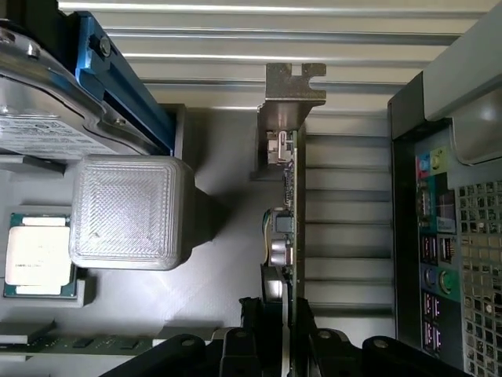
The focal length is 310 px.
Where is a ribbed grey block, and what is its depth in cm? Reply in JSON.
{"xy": [129, 213], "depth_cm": 7.4}
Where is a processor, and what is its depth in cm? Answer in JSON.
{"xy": [38, 254], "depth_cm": 19.6}
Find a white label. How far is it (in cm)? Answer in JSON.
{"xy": [49, 135], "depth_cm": 14.0}
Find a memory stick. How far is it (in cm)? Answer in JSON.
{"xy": [79, 342], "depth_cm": 19.2}
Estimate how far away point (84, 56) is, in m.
0.089
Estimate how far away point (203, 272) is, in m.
0.210
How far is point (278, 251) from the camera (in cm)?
14.4
